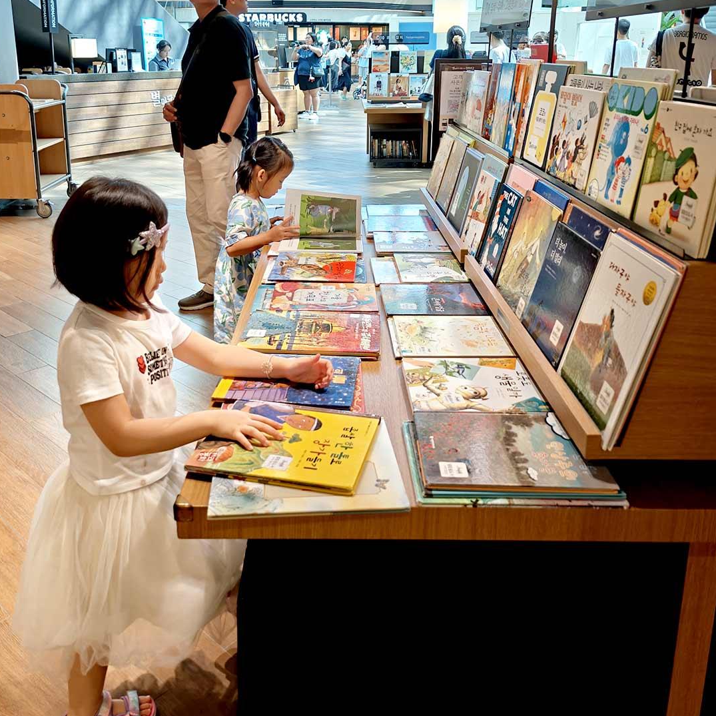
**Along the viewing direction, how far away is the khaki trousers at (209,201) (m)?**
Approx. 4.222 m

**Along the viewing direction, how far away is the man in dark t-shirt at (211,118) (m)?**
Approx. 4.119 m

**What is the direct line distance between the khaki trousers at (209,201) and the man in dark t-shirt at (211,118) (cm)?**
Approx. 38.6 cm

